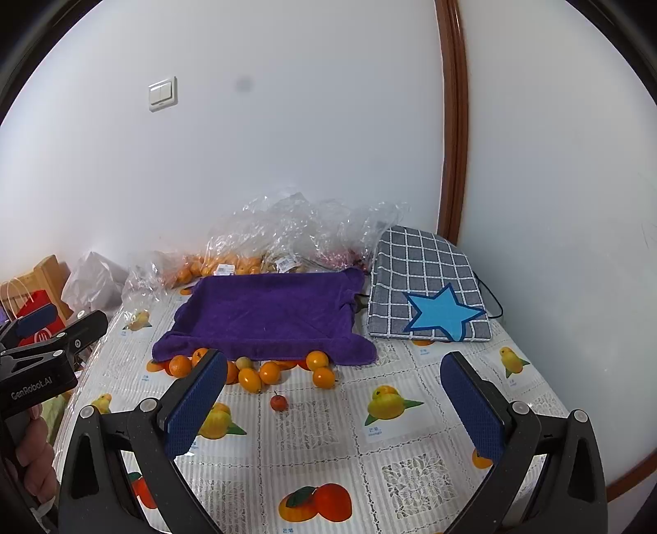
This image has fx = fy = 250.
In camera coordinates, the small red fruit located at (278, 401) has a depth of 31.1 centimetres.
The small red fruit located at (278, 401) and the worktop located at (411, 452) sit about 18.9 centimetres from each other.
The z-distance from the camera to the worktop located at (411, 452) is 25.4 centimetres.
Measured from the camera, the closer of point (150, 318) and point (196, 176) is point (150, 318).
In the real scene, point (409, 422) and point (315, 320) are separated by 25.5 centimetres, point to point.
Given point (315, 320) and point (300, 475), the farther one from the lens is point (315, 320).
The distance from the camera to point (409, 422) comes out to 29.3 centimetres.
